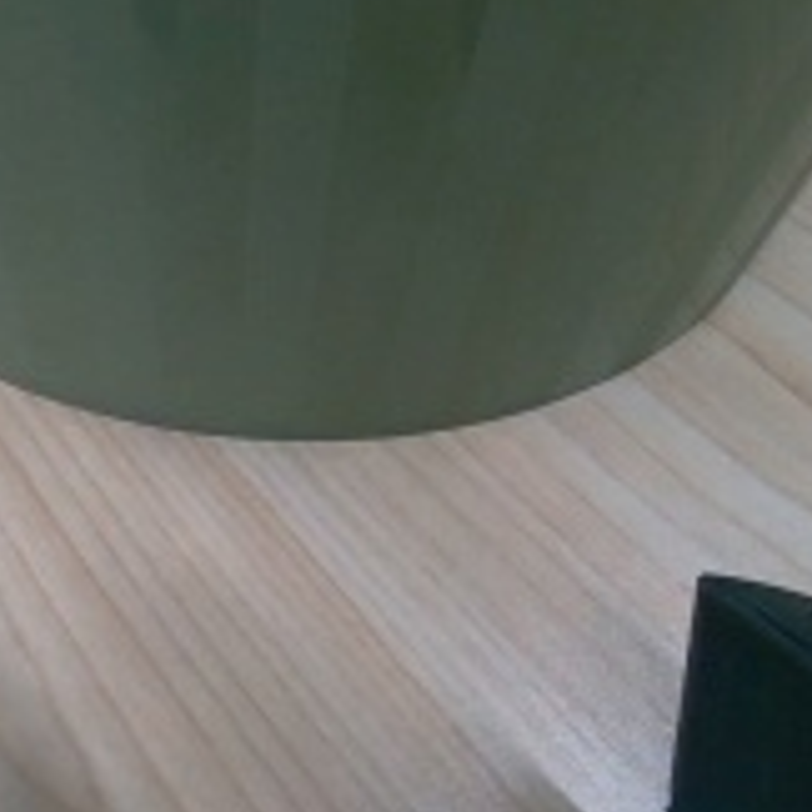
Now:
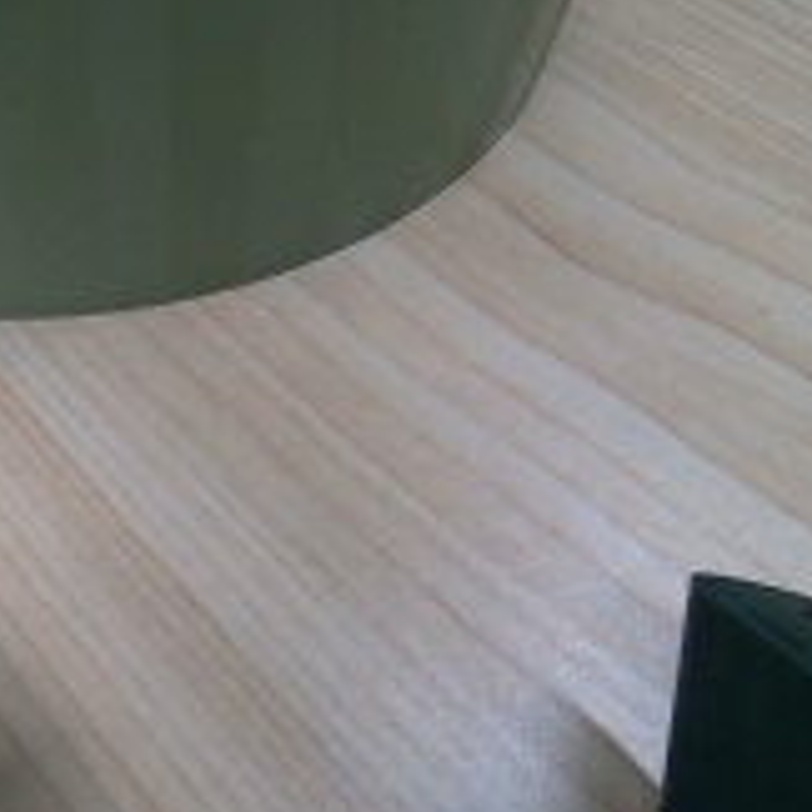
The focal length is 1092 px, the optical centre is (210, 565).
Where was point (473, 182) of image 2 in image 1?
[717, 328]
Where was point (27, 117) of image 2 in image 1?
[344, 264]
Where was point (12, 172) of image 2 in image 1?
[313, 311]
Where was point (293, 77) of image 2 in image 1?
[595, 236]
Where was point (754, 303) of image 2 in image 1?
out of view
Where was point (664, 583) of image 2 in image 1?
out of view
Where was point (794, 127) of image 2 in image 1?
out of view
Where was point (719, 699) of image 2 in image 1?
on the gripper
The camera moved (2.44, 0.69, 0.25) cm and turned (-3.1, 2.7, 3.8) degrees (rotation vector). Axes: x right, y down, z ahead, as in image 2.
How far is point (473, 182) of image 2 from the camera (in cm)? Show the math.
Match in image 1: (717, 328)
Lens distortion: small
With the camera's turn undone = (717, 328) rotated by (3.1, -2.7, -3.8) degrees = (644, 239)
Parallax in x = 644 - 473 = 171 px
Pixels from centre = 644 - 210 = 434 px
Depth = (focal length × move right - pixels from centre × move ahead) / parallax = (1092 × 2.44 - 434 × 0.25) / 171 = (2664.48 - 108.5) / 171 = 2555.98 / 171 = 14.9 cm
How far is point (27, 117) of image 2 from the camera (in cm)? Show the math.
Match in image 1: (344, 264)
Lens distortion: small
With the camera's turn undone = (344, 264) rotated by (3.1, -2.7, -3.8) degrees = (271, 194)
Parallax in x = 271 - 27 = 244 px
Pixels from centre = 271 - 210 = 61 px
Depth = (focal length × move right - pixels from centre × move ahead) / parallax = (1092 × 2.44 - 61 × 0.25) / 244 = (2664.48 - 15.25) / 244 = 2649.23 / 244 = 10.9 cm
